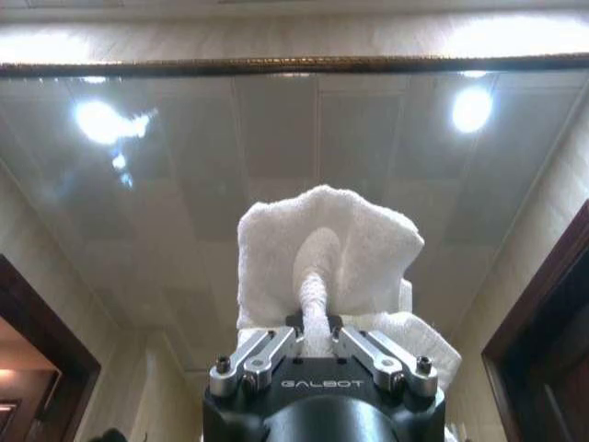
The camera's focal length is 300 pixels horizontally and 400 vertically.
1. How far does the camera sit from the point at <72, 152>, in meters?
roughly 1.096 meters
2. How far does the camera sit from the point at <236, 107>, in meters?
roughly 0.992 meters
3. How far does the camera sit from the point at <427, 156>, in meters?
roughly 1.078 meters
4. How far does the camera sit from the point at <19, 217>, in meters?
roughly 1.200 meters
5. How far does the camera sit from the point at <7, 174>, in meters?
roughly 1.150 meters
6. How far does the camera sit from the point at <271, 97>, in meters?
roughly 0.971 meters
